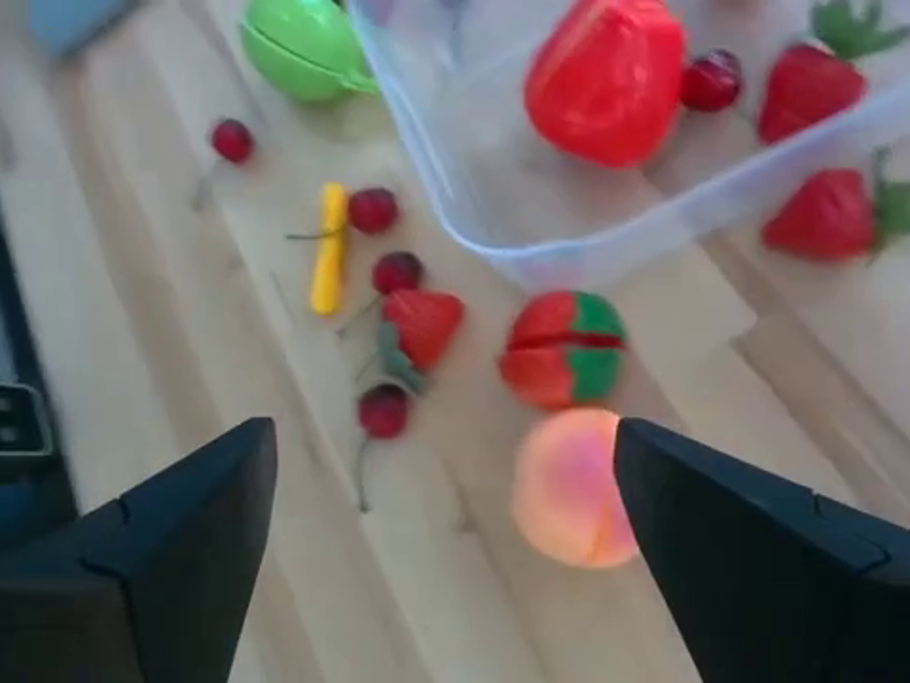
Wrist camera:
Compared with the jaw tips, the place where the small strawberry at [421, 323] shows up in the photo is higher.
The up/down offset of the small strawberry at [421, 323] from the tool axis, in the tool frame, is 2.6 centimeters down.
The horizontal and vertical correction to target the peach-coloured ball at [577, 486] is 4.4 centimeters to the right and 5.7 centimeters down.
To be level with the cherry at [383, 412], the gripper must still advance 13.3 centimeters.
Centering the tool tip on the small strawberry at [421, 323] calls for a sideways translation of 0.4 centimeters to the left.
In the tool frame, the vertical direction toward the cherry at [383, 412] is down.
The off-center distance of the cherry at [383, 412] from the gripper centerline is 2.0 centimeters to the left.
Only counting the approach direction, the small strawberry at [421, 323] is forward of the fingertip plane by 14.0 centimeters.
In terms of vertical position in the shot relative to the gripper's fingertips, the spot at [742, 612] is further down.
